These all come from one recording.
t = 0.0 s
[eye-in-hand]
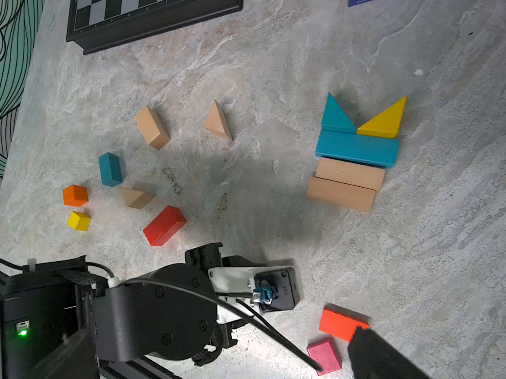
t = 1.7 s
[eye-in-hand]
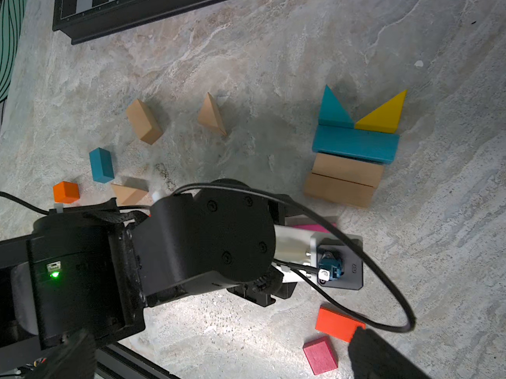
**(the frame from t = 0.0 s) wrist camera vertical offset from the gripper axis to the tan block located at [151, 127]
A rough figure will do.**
up 2 cm

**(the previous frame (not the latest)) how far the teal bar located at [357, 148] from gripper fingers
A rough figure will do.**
31 cm

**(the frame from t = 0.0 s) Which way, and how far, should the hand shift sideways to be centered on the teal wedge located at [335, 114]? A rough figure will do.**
right 14 cm

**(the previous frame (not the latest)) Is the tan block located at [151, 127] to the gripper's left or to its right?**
left

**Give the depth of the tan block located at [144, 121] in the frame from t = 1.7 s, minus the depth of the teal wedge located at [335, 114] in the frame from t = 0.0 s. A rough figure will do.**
9 cm

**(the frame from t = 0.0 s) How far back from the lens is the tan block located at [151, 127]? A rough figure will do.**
43 cm

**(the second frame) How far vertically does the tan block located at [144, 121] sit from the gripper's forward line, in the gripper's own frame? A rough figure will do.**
up 3 cm

